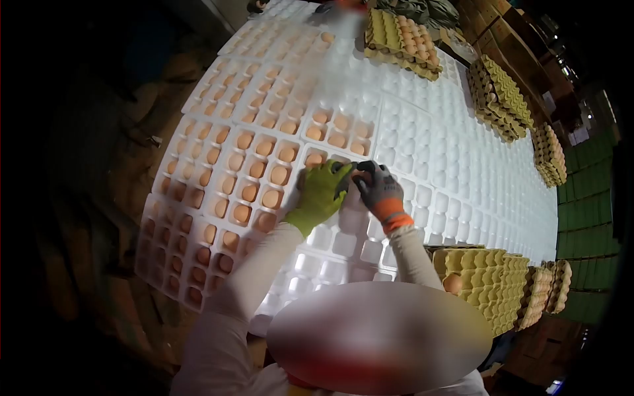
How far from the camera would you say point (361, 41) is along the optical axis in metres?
0.56

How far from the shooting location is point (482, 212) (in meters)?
0.51

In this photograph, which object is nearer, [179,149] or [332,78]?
[179,149]

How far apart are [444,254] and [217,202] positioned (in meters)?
0.53

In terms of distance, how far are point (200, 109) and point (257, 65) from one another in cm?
22.0

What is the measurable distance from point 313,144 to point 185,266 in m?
0.43

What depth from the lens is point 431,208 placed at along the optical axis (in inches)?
19.10

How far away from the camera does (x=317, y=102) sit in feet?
1.68

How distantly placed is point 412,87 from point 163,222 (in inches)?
33.44

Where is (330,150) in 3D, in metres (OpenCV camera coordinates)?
(0.031, -0.098, 0.477)

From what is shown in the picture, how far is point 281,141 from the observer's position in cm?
47.4

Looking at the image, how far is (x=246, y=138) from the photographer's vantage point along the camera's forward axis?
48.5 centimetres

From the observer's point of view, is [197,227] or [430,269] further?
[197,227]

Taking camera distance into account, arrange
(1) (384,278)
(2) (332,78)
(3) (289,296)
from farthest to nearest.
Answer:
(2) (332,78), (1) (384,278), (3) (289,296)

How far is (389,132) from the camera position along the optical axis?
511mm

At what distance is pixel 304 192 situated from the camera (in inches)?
15.49

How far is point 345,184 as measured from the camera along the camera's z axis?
41.7 cm

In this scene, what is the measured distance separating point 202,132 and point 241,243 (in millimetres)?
316

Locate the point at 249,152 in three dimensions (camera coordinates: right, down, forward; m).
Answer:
(-0.163, -0.093, 0.457)

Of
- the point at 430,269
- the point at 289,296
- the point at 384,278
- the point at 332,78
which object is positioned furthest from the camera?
the point at 332,78

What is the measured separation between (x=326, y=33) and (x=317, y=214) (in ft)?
2.15

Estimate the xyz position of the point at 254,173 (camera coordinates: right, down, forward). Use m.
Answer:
(-0.155, -0.045, 0.480)

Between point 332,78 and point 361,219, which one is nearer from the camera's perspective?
point 361,219
